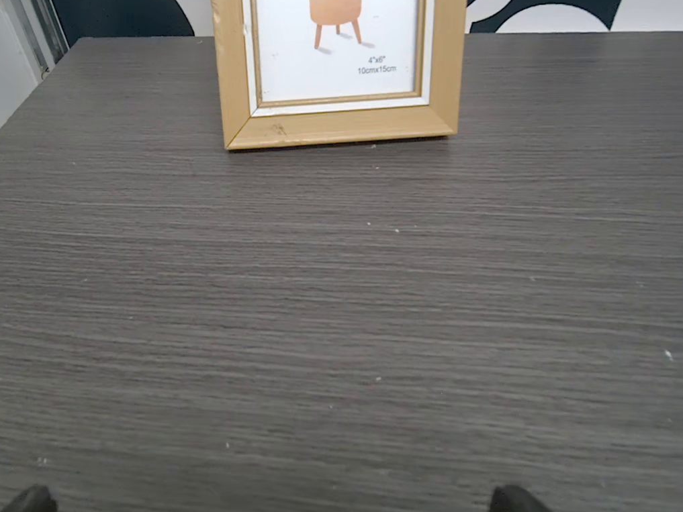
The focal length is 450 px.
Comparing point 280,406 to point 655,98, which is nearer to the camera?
point 280,406

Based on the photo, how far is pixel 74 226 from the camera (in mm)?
240

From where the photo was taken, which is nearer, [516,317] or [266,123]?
[516,317]

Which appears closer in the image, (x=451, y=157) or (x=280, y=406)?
(x=280, y=406)

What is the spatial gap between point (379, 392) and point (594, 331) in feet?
0.319

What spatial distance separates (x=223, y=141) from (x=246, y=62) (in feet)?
0.152

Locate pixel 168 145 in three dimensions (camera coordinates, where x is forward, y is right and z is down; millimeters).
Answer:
(298, -122, -72)

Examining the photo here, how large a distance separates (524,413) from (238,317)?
0.121 metres

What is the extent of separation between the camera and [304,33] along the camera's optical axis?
27.1cm

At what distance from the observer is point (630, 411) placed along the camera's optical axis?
189 millimetres

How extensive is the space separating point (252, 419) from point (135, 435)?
4.6 centimetres

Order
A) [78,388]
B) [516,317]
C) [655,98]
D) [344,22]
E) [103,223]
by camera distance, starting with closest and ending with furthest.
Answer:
[78,388] < [516,317] < [103,223] < [344,22] < [655,98]

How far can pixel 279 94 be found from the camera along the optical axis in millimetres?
282

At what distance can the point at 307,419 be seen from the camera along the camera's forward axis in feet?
0.575

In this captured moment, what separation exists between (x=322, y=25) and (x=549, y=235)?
16.7cm

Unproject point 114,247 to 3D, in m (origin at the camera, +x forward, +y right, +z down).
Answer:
(0.230, -0.126, -0.004)

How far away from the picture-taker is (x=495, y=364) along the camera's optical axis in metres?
0.199

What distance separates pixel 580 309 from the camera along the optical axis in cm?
22.1

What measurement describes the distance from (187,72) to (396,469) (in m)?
0.342

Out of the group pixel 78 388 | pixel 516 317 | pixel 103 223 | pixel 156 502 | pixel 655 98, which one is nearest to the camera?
pixel 156 502

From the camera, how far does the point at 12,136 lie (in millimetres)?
307

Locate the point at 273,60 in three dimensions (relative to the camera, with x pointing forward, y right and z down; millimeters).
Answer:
(274, -44, -112)

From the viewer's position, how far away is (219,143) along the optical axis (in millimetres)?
300
